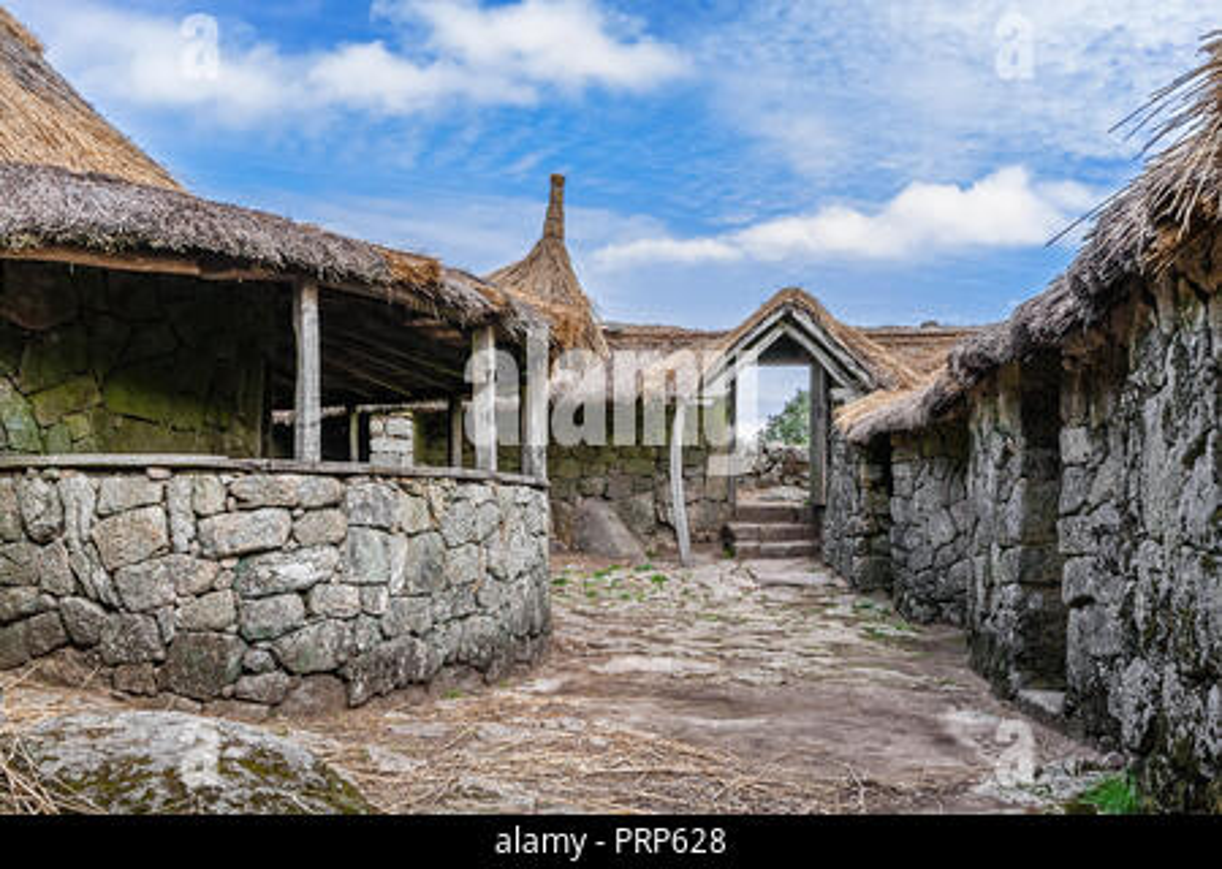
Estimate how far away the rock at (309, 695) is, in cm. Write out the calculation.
Edge pixels: (279, 707), (347, 697)
Actual size ~ 34.3 cm
Size in the image = sqrt((347 - 279)**2 + (707 - 697)**2) = 69 px
Focal length ~ 990 px
Distance = focal length * actual size / size in the image = 990 * 34.3 / 69 = 492.1 cm
